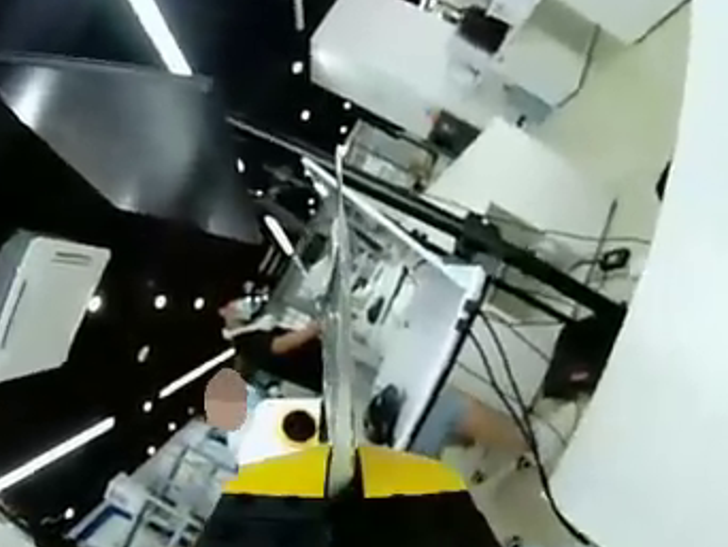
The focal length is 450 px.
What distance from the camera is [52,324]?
7.564 ft

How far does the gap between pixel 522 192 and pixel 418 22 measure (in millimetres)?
3235

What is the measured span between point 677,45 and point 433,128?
3042 millimetres

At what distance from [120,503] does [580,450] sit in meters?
5.584

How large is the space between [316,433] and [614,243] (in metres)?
1.999

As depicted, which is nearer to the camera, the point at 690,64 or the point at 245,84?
the point at 690,64

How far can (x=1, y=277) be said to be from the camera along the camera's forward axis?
183.6 centimetres

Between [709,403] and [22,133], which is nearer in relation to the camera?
[709,403]

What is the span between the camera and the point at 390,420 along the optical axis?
555 millimetres

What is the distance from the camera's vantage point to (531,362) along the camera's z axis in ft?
6.161

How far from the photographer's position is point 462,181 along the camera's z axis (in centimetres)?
214.7

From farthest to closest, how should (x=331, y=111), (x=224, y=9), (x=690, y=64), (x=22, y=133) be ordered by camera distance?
(x=331, y=111)
(x=224, y=9)
(x=22, y=133)
(x=690, y=64)

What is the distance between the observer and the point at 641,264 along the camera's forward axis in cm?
156.3

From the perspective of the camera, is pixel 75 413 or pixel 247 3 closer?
pixel 247 3

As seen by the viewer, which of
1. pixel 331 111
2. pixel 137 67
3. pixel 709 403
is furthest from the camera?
pixel 331 111

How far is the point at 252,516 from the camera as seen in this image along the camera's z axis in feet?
0.239

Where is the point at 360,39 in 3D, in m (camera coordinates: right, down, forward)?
(-0.014, -2.441, 4.257)

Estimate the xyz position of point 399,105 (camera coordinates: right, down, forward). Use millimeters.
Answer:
(396, -1834, 4679)

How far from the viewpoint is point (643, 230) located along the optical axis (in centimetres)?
165.7

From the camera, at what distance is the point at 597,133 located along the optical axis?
8.351 ft

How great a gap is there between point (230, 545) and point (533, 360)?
200.2cm

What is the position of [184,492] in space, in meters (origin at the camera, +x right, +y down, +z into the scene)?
(-2.102, 2.649, 4.612)

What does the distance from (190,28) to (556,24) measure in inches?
114.64
